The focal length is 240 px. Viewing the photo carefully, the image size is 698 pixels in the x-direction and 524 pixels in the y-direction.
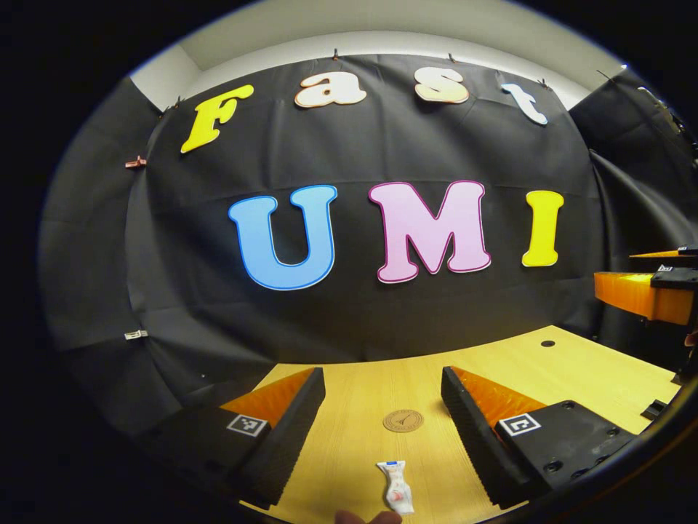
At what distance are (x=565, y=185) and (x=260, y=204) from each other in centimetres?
105.3

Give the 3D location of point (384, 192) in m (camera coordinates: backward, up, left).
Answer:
(-0.627, 0.223, -0.095)

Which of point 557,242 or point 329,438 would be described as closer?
point 329,438

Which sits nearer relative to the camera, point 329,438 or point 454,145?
point 329,438

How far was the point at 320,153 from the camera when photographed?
62.5 centimetres

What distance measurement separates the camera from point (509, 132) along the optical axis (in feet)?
1.749

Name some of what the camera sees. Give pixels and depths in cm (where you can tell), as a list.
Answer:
- small white toothpaste tube (395, 487)
- round brown coaster (403, 420): 39.4 cm
- wooden desktop (573, 371)

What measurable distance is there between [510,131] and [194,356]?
4.632ft

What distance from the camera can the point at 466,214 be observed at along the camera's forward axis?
609mm

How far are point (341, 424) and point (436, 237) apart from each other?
613 millimetres

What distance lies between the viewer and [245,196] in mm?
652

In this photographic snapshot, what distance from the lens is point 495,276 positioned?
62.1 cm

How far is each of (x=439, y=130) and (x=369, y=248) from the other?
1.582ft

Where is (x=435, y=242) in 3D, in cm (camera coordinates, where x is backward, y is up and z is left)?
(-63.1, 6.4, -24.4)

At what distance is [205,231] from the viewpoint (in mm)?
664

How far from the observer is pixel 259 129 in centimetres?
61.8

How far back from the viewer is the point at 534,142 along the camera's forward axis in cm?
52.4
